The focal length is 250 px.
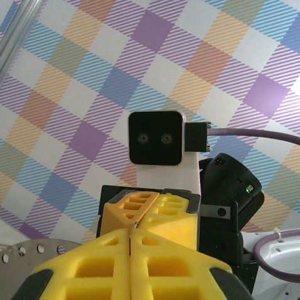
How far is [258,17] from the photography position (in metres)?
0.67

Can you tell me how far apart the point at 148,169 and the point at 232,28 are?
0.63 meters

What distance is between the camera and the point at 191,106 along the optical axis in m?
0.68

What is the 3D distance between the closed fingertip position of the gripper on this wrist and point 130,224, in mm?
13

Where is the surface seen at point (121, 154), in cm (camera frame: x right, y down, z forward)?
(-8.3, 1.3, 69.2)

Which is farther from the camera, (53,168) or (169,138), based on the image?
(53,168)

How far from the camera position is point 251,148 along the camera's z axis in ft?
2.23

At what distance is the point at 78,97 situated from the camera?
0.69 m

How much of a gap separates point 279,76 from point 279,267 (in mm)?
531

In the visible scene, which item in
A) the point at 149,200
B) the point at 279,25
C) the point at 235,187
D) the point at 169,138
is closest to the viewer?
the point at 149,200

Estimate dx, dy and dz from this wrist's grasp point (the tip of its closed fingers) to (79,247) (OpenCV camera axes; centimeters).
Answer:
(-1.4, -0.5, -1.9)

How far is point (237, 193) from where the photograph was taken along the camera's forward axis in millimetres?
242

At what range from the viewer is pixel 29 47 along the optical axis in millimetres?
687

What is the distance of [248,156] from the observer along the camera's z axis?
0.68 m

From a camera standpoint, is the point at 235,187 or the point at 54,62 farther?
the point at 54,62

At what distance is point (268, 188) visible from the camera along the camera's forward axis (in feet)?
2.24

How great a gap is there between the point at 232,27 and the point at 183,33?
12.8 centimetres

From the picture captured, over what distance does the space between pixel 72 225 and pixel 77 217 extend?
2.8 centimetres

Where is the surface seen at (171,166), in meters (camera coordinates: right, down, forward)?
(0.016, 0.013, 0.189)

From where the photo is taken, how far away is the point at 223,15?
0.67 metres

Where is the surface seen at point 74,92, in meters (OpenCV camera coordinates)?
(-0.218, -0.165, 0.690)

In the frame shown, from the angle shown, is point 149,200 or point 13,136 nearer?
point 149,200

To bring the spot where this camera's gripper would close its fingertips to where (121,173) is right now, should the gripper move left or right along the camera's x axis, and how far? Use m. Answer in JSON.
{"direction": "left", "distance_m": 0.074}

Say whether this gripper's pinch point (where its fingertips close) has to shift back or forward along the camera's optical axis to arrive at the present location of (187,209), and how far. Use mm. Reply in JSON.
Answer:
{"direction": "forward", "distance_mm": 37}

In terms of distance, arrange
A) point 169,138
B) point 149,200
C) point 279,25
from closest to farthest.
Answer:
point 149,200, point 169,138, point 279,25

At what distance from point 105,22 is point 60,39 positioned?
5.47 inches

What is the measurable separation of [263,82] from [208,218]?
1.969ft
